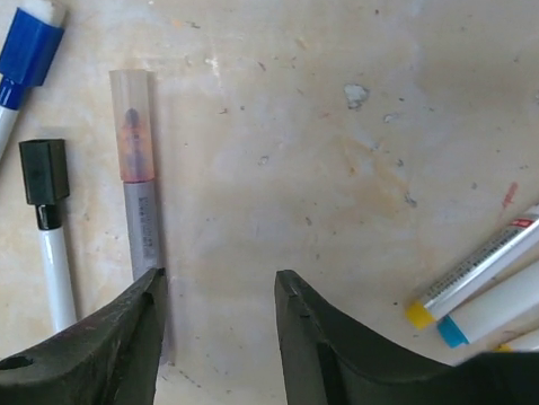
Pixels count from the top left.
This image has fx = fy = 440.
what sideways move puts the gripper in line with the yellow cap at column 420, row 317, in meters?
For the fingers to line up with the yellow cap at column 420, row 317, the hand should shift 0.074m to the right.

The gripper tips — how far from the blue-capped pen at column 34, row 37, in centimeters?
The gap from the gripper tips to the blue-capped pen at column 34, row 37 is around 10.2cm.

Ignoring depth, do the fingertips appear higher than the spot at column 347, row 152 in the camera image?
No.

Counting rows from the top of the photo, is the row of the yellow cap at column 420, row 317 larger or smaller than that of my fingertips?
The row number is larger for the yellow cap at column 420, row 317.

